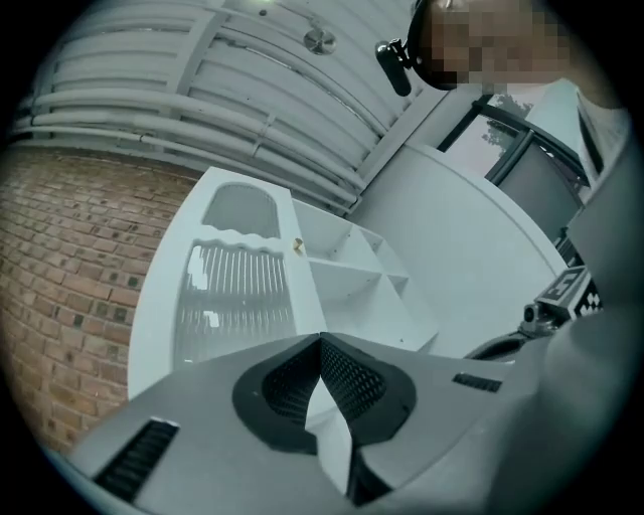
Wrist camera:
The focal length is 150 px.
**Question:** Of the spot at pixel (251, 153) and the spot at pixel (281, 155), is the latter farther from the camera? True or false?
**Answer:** true

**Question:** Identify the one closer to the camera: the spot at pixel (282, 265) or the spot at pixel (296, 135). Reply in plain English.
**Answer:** Comparing the spot at pixel (282, 265) with the spot at pixel (296, 135), the nearer to the camera is the spot at pixel (282, 265).

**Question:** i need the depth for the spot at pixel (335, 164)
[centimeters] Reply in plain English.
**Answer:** From the lens, the spot at pixel (335, 164) is about 110.1 cm away.

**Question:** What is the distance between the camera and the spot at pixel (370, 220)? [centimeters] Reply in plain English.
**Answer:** Seen from the camera, the spot at pixel (370, 220) lies at a depth of 149.2 cm.

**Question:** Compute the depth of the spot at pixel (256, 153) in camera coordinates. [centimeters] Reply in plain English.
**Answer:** The distance between the lens and the spot at pixel (256, 153) is 86.5 cm.

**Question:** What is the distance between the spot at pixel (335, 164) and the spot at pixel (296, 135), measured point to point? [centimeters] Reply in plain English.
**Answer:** The actual distance between the spot at pixel (335, 164) and the spot at pixel (296, 135) is close to 51.3 cm.

